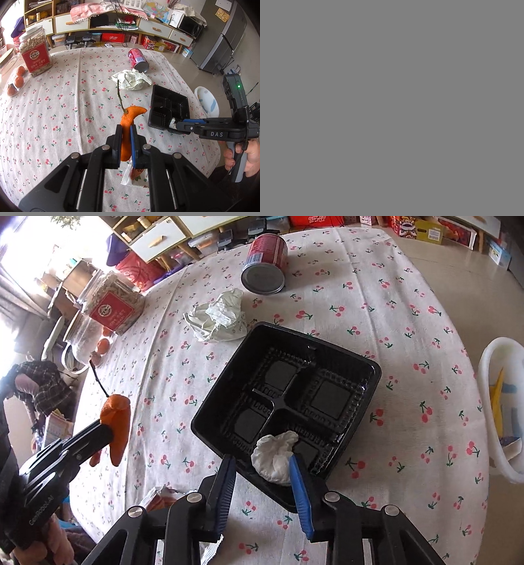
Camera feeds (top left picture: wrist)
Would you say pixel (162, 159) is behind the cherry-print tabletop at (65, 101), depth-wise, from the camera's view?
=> no
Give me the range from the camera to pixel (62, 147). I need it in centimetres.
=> 15.0 cm
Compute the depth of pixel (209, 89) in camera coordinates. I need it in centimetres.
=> 104.9 cm
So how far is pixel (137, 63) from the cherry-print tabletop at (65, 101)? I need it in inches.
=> 8.6 in
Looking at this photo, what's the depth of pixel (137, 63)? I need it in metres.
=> 0.274 m
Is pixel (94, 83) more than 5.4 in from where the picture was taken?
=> yes
